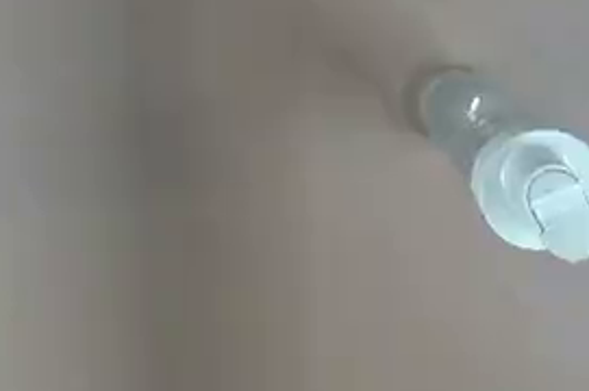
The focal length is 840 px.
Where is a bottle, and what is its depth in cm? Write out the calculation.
Pixel: (535, 177)
Edges: (480, 212), (536, 126)
Span in the image = √((536 - 480)² + (212 - 126)²) = 103 px
Actual span ≈ 5.0 cm
Depth = focal length · actual span / span in the image = 840 · 5.0 / 103 = 40.8 cm
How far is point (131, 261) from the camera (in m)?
0.646
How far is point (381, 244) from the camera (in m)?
0.642
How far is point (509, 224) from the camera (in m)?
0.398
